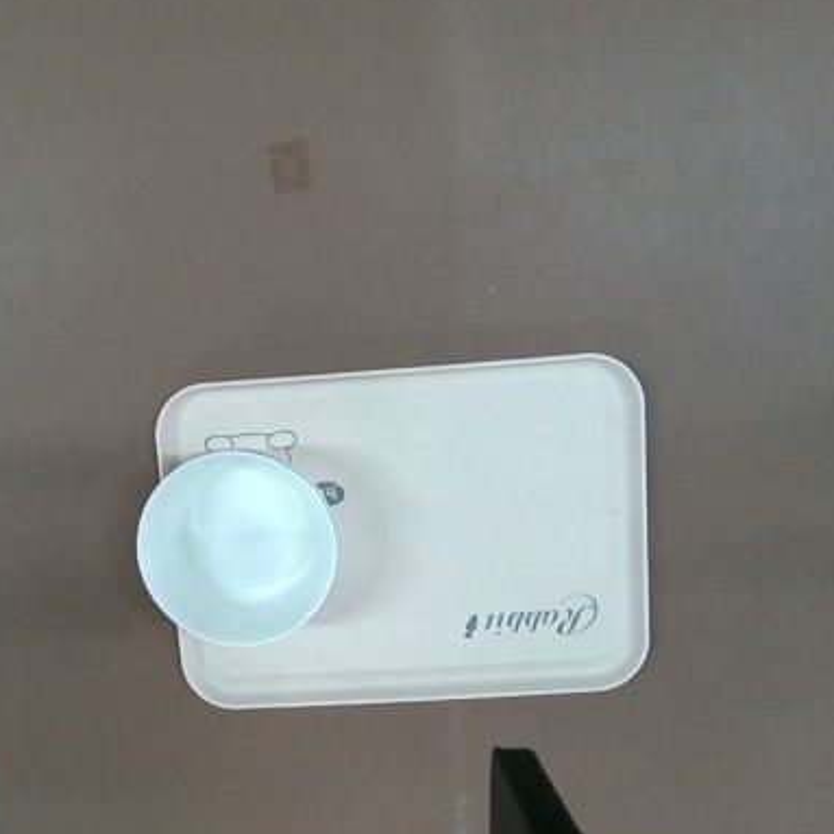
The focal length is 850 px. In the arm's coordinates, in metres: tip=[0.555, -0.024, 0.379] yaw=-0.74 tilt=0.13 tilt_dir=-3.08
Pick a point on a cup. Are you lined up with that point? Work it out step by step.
Cup: pixel (236, 534)
Where the gripper would land: (336, 435)
Gap right in the picture ≈ -0.064 m
Gap up in the picture ≈ -0.061 m
Picture right, in the arm's axes = (cos(yaw), sin(yaw)) = (cos(-0.74), sin(-0.74)) = (0.738, -0.674)
Picture up, in the arm's axes = (-sin(yaw), cos(yaw)) = (0.674, 0.738)
Move = gap right × picture right + gap up × picture up = -0.064 × (0.738, -0.674) + (-0.061) × (0.674, 0.738) = (-0.088, -0.002) m
Target = tip + move = (0.555, -0.024) + (-0.088, -0.002) = (0.467, -0.026) m
Length of the move = √((-0.088)² + (-0.002)²) = 0.088 m
Lined up (within 0.02 m)? 0.088 ≥ 0.02, so no
